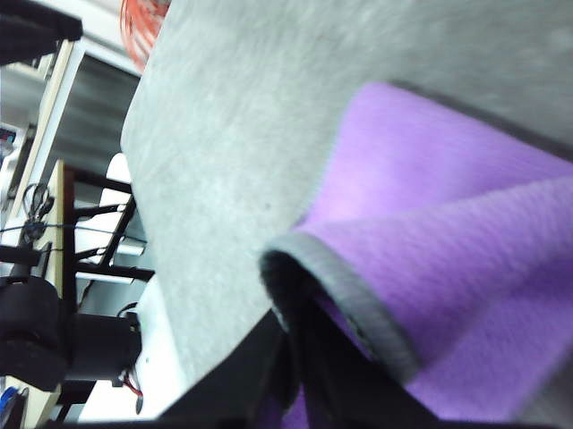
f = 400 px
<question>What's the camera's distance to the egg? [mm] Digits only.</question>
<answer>egg not found</answer>
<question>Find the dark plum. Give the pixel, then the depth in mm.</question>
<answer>not visible</answer>
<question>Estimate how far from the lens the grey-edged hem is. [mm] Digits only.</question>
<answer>80</answer>
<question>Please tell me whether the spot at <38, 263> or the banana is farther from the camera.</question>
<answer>not in this picture</answer>
